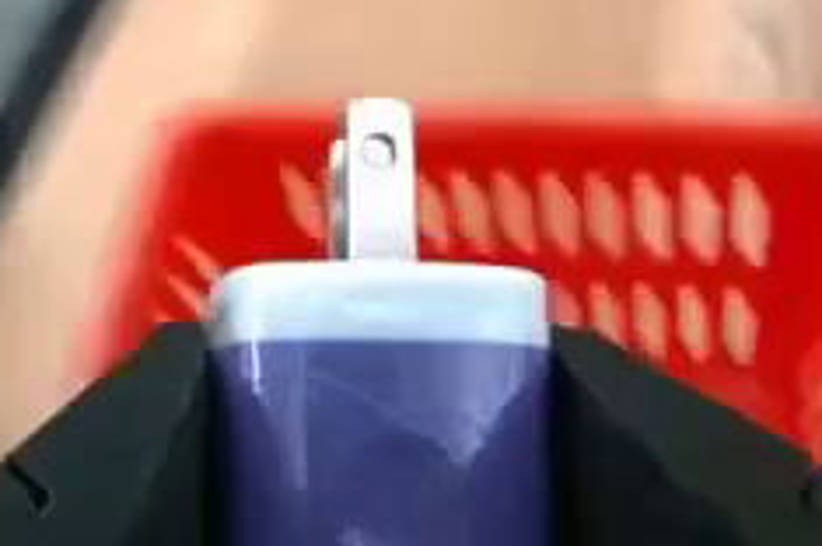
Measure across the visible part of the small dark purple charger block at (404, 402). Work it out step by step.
True span: about 2.7 cm
Edge pixels: (216, 405), (551, 400)
Span in pixels = sqrt((551 - 216)^2 + (405 - 400)^2) = 335 px
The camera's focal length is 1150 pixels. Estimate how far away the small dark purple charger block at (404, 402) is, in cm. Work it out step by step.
Depth = focal length * true span / span in pixels = 1150 * 2.7 / 335 = 9.3 cm
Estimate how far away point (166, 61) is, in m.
0.271
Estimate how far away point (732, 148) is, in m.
0.156
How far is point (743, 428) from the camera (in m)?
0.081
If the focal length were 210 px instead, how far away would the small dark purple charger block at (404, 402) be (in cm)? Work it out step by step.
Depth = focal length * true span / span in pixels = 210 * 2.7 / 335 = 1.7 cm
